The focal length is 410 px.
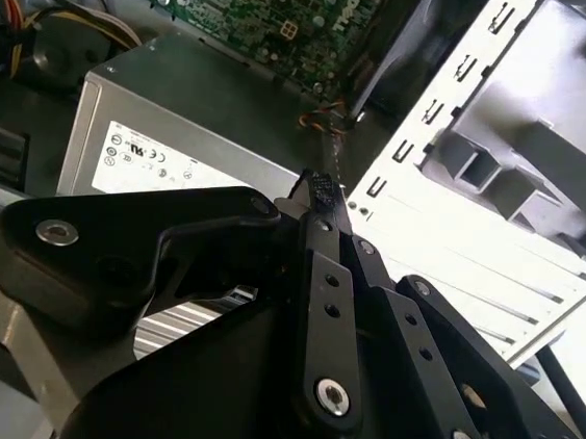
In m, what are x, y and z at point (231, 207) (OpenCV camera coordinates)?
(-0.015, -0.003, 0.103)

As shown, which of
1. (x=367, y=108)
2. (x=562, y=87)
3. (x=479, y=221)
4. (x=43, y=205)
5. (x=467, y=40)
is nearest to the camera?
(x=43, y=205)

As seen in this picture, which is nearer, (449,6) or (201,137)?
(449,6)

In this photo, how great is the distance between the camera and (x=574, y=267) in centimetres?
44.5

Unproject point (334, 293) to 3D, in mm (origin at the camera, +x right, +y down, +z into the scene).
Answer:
(9, 16, 87)

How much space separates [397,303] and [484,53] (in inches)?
5.05

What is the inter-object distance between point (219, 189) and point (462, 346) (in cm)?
7.1

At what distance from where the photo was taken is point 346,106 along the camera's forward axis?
216 millimetres

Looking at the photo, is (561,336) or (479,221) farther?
(561,336)

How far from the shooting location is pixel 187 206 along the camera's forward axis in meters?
0.10

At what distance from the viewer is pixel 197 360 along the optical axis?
67mm

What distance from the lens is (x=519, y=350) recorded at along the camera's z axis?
1.696 feet

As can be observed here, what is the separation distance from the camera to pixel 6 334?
2.82 inches

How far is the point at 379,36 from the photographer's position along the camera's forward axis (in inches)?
8.85

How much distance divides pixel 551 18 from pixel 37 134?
397 millimetres

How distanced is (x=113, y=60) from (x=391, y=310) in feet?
0.65

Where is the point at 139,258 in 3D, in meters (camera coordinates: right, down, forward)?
(-0.028, 0.007, 0.075)

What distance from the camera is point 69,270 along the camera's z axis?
66mm

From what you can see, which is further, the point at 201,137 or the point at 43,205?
the point at 201,137

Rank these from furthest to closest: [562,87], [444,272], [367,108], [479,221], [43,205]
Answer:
[444,272]
[479,221]
[562,87]
[367,108]
[43,205]

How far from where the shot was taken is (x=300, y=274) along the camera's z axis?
0.09m

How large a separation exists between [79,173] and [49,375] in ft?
0.60

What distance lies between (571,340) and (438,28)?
1912 mm
